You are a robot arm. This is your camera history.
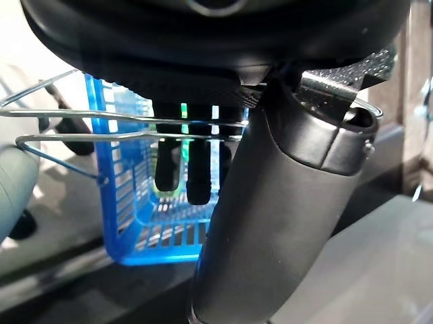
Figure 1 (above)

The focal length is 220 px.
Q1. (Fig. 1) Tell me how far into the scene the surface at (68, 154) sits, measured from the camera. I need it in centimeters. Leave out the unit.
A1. 54.3

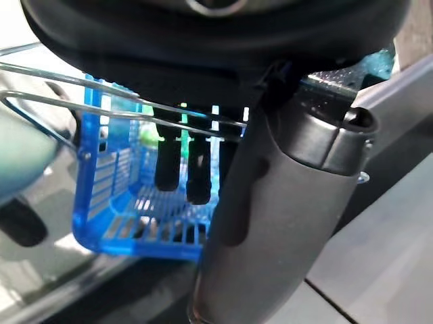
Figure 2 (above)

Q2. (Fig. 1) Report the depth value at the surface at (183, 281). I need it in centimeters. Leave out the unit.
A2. 63.2

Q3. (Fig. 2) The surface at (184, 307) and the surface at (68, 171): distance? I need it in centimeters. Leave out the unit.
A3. 45.2

